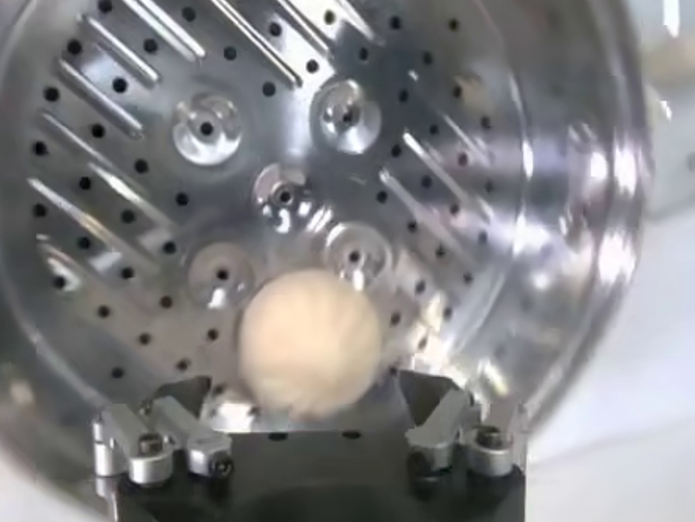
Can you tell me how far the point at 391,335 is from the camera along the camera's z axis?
0.302m

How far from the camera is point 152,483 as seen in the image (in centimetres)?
13.6

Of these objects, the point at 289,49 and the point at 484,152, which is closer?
the point at 289,49

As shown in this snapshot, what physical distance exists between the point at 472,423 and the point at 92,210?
189mm

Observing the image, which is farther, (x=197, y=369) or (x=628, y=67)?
(x=197, y=369)

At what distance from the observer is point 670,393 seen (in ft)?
1.988

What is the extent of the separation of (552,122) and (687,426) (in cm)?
50.9

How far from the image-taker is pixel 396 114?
27.9 centimetres

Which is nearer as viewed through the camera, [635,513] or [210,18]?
[210,18]

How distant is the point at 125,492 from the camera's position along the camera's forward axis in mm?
133

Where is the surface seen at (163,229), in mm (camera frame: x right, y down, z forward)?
(-91, -16, 248)

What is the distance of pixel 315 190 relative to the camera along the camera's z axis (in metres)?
0.271

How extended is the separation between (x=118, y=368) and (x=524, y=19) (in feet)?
0.899

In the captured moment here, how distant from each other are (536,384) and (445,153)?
0.423ft

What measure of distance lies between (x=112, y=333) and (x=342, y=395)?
120 millimetres

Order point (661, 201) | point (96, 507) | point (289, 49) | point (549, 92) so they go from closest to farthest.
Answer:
point (96, 507), point (289, 49), point (549, 92), point (661, 201)

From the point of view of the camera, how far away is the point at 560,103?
28.1 cm

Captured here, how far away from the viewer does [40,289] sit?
231 mm

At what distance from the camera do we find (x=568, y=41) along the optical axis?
0.259 m

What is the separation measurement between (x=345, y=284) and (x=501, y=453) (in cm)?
13.4

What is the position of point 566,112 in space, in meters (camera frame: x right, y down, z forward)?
(0.110, -0.075, 0.277)

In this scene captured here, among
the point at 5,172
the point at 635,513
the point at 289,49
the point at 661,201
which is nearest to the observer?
the point at 5,172

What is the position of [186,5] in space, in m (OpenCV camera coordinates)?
(-0.073, -0.116, 0.231)
